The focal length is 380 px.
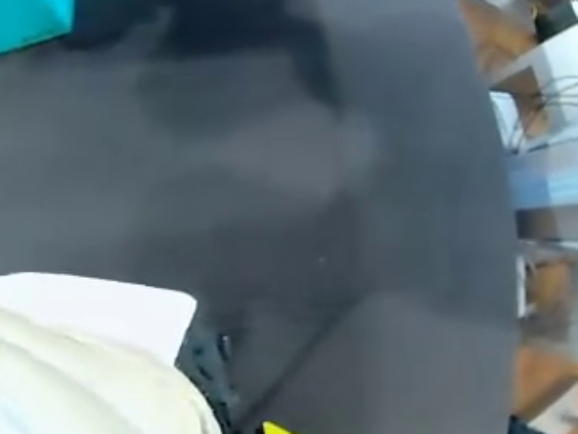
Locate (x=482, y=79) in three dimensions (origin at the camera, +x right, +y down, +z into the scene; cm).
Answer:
(34.0, -24.9, 56.3)

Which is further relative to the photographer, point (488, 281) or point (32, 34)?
point (488, 281)

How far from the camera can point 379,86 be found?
19.93 inches

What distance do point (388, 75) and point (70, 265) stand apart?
0.497 meters

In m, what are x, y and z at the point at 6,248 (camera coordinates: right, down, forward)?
(-0.342, 0.025, 0.366)

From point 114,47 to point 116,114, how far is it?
0.338ft

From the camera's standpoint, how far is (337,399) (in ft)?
1.466

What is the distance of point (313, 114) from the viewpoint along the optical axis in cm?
47.6

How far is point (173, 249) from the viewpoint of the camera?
417 mm

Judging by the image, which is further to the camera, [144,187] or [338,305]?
[338,305]

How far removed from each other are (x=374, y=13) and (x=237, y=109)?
28.6 cm

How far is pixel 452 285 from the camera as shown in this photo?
50.3 centimetres

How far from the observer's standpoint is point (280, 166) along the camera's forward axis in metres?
0.458

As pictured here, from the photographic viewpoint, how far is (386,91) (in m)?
0.508

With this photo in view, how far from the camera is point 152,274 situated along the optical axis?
40.8 cm

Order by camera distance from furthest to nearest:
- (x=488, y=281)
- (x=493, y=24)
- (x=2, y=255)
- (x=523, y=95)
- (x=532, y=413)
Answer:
(x=493, y=24) > (x=532, y=413) > (x=523, y=95) > (x=488, y=281) > (x=2, y=255)

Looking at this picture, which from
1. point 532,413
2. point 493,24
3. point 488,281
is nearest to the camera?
point 488,281

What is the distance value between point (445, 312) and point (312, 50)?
40.5cm

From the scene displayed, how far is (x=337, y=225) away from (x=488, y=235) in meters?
0.258

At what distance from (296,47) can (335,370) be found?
1.413ft

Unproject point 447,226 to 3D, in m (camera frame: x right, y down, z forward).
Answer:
(0.228, 0.007, 0.509)

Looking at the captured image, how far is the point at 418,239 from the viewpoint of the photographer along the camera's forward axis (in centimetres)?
49.5

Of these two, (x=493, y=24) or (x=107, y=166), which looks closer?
(x=107, y=166)
